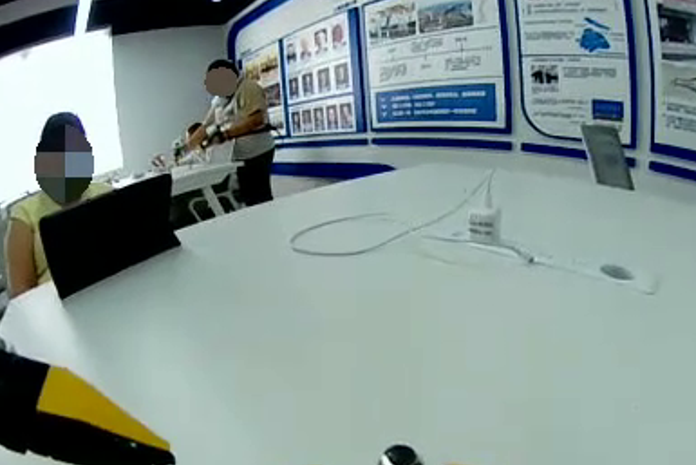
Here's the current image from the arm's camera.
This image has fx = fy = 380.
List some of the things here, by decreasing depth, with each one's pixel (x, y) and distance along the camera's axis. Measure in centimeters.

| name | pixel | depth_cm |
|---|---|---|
| white power adapter | [485, 219] | 43.3 |
| black laptop | [87, 243] | 42.1 |

